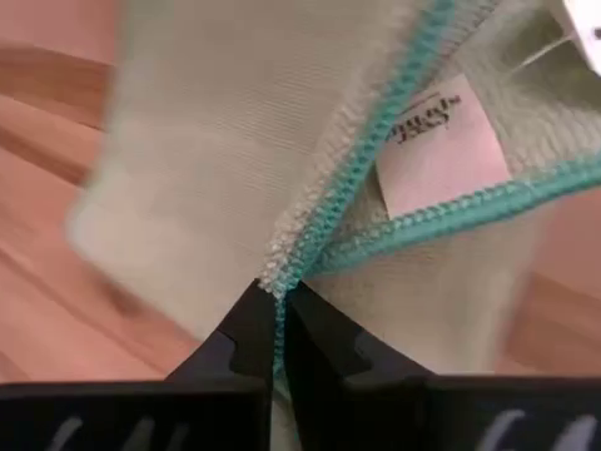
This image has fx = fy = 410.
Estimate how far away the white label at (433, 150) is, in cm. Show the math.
Actual size ~ 4.4 cm
Edge pixels: (415, 99), (451, 199)
Size in pixels = sqrt((451 - 415)**2 + (199 - 99)**2) = 106 px
Distance from the camera = focal length * actual size / size in pixels = 410 * 4.4 / 106 = 17.0 cm
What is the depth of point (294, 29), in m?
0.198
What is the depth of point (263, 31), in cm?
20.7
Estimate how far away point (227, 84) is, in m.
0.221
